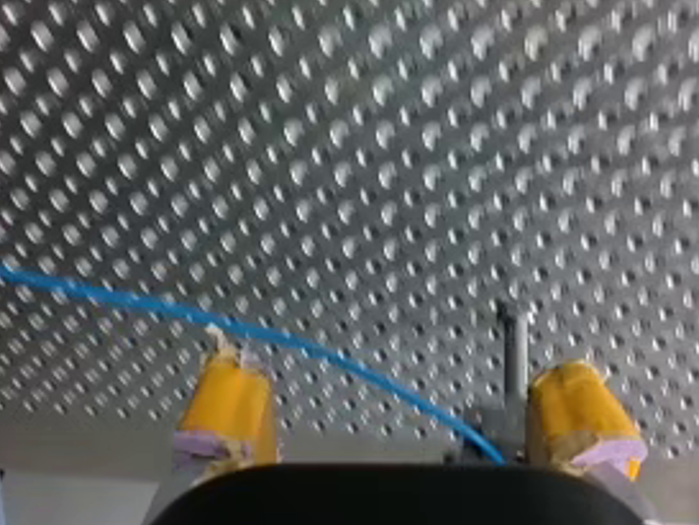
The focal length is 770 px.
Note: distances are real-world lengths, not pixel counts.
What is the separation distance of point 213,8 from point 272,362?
0.195 meters

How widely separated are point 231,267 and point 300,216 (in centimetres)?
5.2

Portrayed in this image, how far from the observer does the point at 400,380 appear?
0.419m

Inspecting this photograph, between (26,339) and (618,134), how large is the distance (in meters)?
0.336

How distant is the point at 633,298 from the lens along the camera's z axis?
358 millimetres

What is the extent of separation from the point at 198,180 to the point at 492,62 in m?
0.145

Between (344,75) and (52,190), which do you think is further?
(52,190)

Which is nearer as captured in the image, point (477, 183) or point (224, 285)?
point (477, 183)

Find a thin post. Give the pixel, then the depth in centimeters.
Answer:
(510, 347), 36.0 centimeters

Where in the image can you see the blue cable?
(116, 300)

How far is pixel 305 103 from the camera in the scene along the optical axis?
32.5 centimetres

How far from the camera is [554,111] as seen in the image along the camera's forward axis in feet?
1.008

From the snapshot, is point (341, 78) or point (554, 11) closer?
point (554, 11)

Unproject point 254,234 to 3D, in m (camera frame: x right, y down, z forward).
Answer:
(-0.045, -0.014, 0.373)

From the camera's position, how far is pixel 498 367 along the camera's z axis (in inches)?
15.76

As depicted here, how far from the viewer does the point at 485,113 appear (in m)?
0.314

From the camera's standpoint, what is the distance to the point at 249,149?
0.344m

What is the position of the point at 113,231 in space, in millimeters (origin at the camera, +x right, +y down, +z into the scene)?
(-116, -15, 390)

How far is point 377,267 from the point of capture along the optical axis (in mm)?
375
